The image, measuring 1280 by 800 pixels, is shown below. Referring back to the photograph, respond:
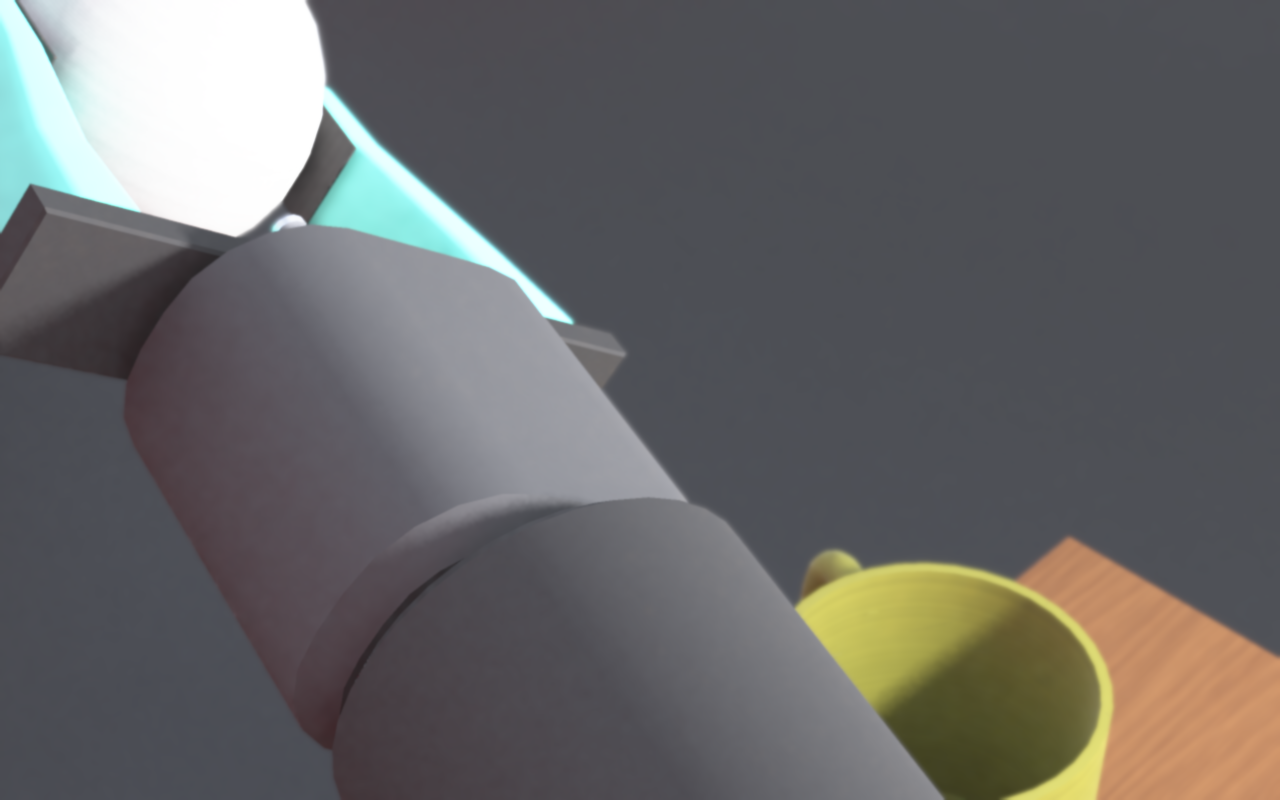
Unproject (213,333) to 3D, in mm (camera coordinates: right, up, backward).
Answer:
(-54, 8, -337)

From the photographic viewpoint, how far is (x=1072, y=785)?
0.674 m

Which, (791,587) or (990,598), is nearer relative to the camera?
(990,598)

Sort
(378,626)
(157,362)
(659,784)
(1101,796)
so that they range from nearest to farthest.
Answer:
(659,784)
(378,626)
(157,362)
(1101,796)

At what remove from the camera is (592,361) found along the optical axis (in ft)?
1.316

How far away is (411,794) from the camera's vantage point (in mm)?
302

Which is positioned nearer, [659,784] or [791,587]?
[659,784]

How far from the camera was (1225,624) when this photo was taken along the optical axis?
1.750 meters

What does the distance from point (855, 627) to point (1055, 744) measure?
65 millimetres

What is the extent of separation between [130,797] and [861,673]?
3.135ft

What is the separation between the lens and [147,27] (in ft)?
1.261

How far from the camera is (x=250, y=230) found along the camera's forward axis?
81.51 inches

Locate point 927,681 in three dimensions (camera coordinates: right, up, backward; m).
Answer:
(0.082, -0.081, -0.756)

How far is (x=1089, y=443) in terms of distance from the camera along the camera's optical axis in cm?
189.0

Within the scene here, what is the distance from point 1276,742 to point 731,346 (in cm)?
117.7

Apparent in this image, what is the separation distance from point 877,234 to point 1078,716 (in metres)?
1.381

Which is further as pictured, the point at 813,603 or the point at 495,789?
the point at 813,603

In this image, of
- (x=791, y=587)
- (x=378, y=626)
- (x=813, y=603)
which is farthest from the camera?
(x=791, y=587)

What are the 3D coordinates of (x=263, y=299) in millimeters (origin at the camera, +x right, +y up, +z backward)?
(-48, 13, -336)

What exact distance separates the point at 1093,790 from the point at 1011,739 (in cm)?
6.5

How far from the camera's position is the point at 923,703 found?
2.501 feet

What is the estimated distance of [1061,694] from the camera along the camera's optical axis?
2.386 ft

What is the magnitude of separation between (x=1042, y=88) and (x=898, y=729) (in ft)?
5.079
